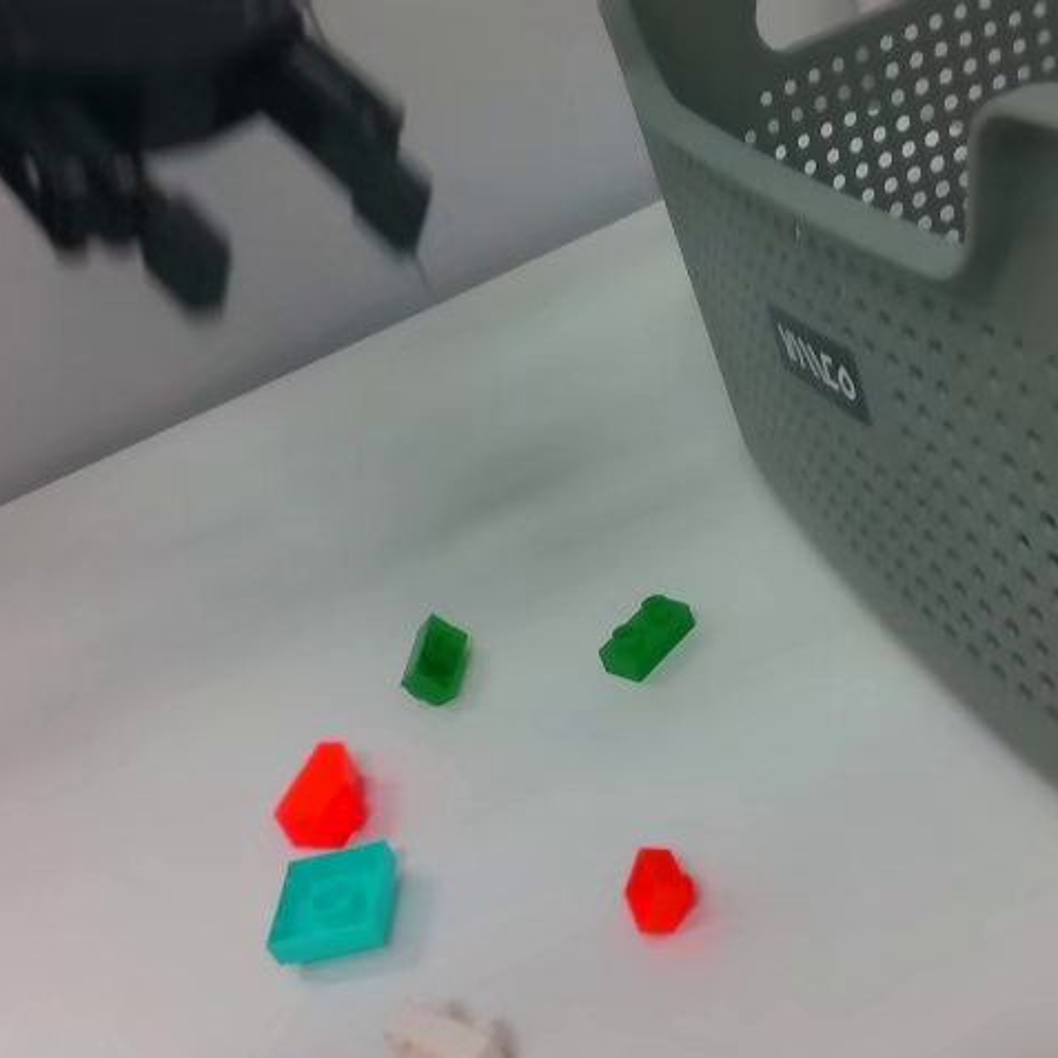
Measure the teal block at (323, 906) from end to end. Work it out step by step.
Physical size ≈ 3.4 cm
Opposite edges: (276, 916), (395, 891)
Apparent size = √((395 - 276)² + (916 - 891)²) = 122 px
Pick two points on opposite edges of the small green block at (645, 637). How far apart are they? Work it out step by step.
Physical size ≈ 3.3 cm
Opposite edges: (612, 673), (679, 602)
Apparent size = √((679 - 612)² + (673 - 602)²) = 98 px
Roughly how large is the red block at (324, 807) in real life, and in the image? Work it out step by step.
Physical size ≈ 2.9 cm
Opposite edges: (300, 845), (352, 765)
Apparent size = √((352 - 300)² + (845 - 765)²) = 95 px
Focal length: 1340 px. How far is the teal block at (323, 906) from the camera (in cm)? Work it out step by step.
Depth = focal length × physical size / apparent size = 1340 × 3.4 / 122 = 37.3 cm
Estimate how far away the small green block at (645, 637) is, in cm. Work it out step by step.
Depth = focal length × physical size / apparent size = 1340 × 3.3 / 98 = 45.1 cm
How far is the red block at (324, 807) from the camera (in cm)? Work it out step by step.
Depth = focal length × physical size / apparent size = 1340 × 2.9 / 95 = 40.9 cm
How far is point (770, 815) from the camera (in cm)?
37.4
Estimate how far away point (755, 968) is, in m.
0.335
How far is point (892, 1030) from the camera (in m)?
0.309
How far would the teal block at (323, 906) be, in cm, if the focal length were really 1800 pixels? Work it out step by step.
Depth = focal length × physical size / apparent size = 1800 × 3.4 / 122 = 50.2 cm
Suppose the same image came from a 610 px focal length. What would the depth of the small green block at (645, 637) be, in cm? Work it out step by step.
Depth = focal length × physical size / apparent size = 610 × 3.3 / 98 = 20.5 cm
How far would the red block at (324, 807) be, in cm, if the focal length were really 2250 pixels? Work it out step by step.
Depth = focal length × physical size / apparent size = 2250 × 2.9 / 95 = 68.7 cm
